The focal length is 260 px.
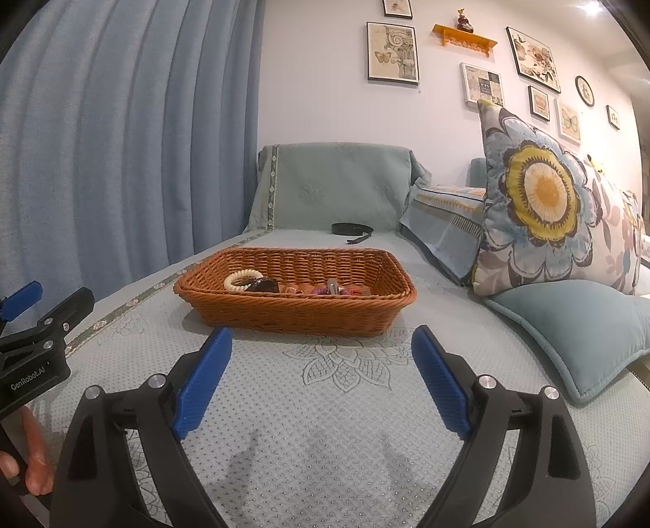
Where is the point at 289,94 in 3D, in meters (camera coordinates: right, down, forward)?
(-0.206, -0.994, 1.246)

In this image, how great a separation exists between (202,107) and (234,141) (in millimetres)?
338

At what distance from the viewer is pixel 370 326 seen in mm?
283

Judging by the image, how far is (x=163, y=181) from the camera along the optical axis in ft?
2.285

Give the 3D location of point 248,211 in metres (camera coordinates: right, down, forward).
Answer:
(-0.409, -0.278, 1.299)

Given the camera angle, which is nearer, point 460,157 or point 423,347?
point 423,347

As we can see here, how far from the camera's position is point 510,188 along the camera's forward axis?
0.336m

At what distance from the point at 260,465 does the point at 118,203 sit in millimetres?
647

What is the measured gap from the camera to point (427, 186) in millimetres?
1078

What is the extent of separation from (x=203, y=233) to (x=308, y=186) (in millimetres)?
561

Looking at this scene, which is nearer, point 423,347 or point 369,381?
point 423,347

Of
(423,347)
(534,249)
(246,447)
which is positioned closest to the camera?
(423,347)

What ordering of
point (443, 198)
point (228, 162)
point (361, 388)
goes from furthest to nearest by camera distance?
point (228, 162)
point (443, 198)
point (361, 388)

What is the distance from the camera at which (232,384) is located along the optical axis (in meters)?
0.207

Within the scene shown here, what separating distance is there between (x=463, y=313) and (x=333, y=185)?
966 mm

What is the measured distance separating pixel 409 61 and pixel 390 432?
1.671 metres

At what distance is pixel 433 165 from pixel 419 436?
1.432 metres

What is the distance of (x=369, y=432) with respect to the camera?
16.0 cm

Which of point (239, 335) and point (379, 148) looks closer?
point (239, 335)

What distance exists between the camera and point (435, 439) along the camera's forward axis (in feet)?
0.485

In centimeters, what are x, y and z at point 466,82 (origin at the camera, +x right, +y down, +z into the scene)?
(86.2, -110.1, 107.1)

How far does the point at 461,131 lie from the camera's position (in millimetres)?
1196

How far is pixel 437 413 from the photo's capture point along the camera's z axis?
174 mm
